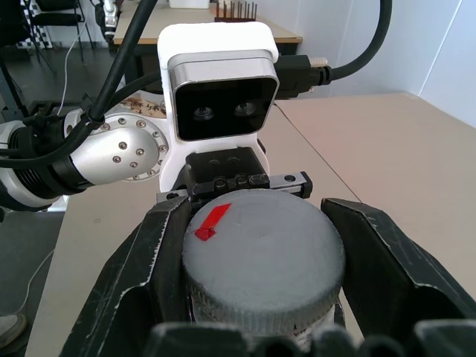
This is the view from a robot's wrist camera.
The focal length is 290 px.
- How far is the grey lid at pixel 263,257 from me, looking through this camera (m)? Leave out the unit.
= 0.078
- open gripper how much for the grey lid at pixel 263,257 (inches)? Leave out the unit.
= 1.7
